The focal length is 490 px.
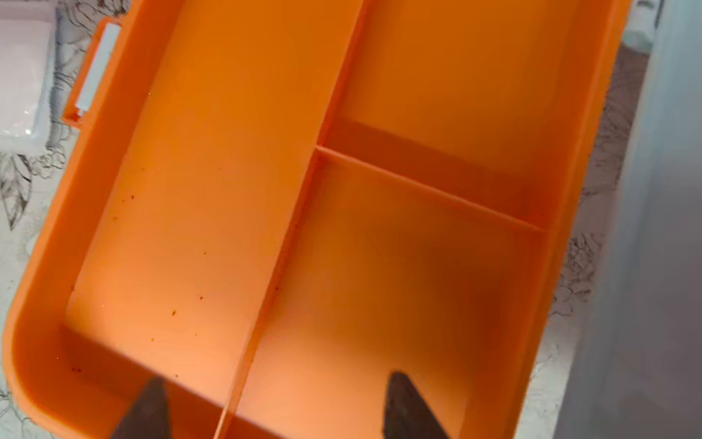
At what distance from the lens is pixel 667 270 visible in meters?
0.164

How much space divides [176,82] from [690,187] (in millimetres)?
172

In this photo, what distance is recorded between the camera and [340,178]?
180mm

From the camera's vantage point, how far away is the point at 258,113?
18.1 centimetres

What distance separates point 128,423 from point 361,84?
0.132 meters

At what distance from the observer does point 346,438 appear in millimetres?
181

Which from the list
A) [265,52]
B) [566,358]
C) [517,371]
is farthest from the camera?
[566,358]

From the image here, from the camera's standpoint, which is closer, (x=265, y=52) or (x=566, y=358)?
(x=265, y=52)

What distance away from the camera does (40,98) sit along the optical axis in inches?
11.20

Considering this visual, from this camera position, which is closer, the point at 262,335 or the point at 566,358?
the point at 262,335

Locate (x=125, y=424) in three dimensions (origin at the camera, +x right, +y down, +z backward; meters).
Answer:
(-0.037, 0.031, -0.083)

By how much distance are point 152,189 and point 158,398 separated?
0.108 m

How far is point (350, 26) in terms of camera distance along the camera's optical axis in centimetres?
18.2

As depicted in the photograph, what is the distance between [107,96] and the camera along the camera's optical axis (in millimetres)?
160

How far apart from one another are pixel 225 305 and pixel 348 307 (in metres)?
0.044

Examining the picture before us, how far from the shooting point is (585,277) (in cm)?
29.0

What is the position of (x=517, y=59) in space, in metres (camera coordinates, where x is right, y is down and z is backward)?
(0.059, -0.055, -0.182)

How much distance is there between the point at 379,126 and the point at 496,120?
0.041m

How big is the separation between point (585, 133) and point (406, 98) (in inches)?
2.25

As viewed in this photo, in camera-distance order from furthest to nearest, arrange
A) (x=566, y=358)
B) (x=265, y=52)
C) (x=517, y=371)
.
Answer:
1. (x=566, y=358)
2. (x=265, y=52)
3. (x=517, y=371)

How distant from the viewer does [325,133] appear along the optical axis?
17.7 centimetres

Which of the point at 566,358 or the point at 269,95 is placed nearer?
the point at 269,95

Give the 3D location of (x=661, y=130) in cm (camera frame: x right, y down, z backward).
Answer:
(9.3, -2.7, -16.5)
